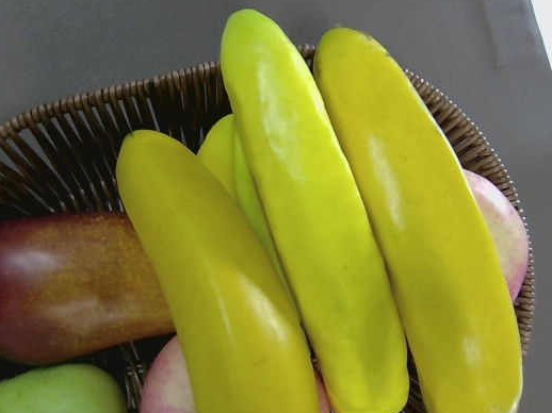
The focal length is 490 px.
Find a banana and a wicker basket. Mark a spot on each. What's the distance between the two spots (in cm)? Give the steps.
Banana: at (435, 242), depth ≈ 16.0 cm
Wicker basket: at (45, 162), depth ≈ 24.7 cm
Offset across the image ≈ 16.6 cm
Depth offset = 24.7 − 16.0 = 8.7 cm
Straight-line distance = √(offset across the image² + depth offset²) = √(16.6² + 8.7²) = 18.7 cm
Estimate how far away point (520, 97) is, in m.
0.304
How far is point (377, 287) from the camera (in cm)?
17.0
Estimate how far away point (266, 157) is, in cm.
17.4
